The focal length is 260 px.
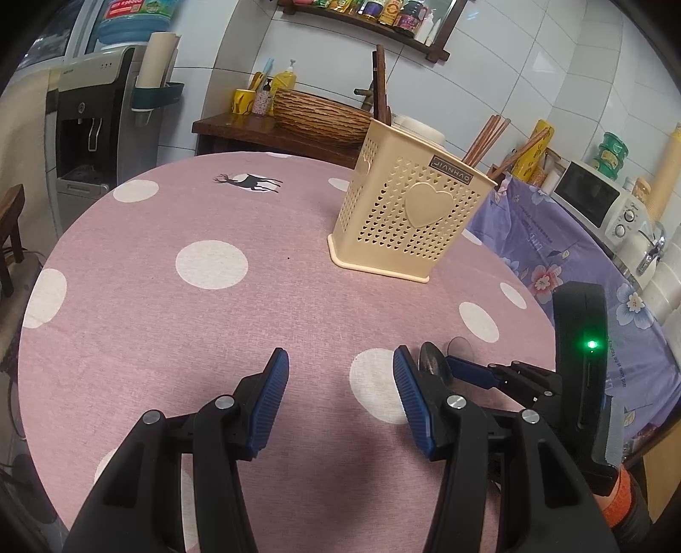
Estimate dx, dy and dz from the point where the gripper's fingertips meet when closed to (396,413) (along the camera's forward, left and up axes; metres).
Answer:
(0.046, -0.041, -0.061)

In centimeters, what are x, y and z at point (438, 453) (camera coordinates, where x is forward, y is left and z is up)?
(6.3, -2.9, -5.0)

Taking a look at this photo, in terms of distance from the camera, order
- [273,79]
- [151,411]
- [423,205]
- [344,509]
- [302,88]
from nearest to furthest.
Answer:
1. [151,411]
2. [344,509]
3. [423,205]
4. [273,79]
5. [302,88]

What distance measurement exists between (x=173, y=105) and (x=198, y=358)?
91.3 cm

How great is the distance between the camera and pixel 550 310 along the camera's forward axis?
0.65 m

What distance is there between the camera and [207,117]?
2.209 feet

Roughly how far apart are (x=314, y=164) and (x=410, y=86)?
81.6cm

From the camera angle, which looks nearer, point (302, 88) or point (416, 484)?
point (416, 484)

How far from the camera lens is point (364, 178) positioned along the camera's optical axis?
23.0cm

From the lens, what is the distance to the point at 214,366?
155 mm

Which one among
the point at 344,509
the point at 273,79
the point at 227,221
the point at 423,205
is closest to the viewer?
the point at 344,509

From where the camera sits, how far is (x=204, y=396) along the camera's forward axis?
13.7 centimetres

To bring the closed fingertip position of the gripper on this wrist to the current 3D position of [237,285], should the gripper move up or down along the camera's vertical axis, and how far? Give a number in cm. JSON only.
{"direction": "up", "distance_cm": 3.5}

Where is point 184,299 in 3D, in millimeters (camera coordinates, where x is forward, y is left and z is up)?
(181, 126, -11)

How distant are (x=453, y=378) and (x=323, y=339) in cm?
12.8

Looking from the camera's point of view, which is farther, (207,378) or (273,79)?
(273,79)

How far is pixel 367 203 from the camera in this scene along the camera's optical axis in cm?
23.6

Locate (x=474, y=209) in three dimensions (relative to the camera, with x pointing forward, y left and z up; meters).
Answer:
(0.253, -0.147, 0.084)

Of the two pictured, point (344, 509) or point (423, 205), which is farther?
point (423, 205)

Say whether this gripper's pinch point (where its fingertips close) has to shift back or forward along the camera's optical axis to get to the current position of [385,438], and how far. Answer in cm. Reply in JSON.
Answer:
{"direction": "forward", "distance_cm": 2.8}

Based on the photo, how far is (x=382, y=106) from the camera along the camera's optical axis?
0.687 feet

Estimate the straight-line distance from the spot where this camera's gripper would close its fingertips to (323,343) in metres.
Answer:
0.07

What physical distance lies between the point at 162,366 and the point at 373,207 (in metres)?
0.22

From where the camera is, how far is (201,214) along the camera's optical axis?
0.880 ft

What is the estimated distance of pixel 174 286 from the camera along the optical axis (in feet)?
0.61

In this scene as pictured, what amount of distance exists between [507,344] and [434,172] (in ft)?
0.79

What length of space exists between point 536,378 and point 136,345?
11.51 inches
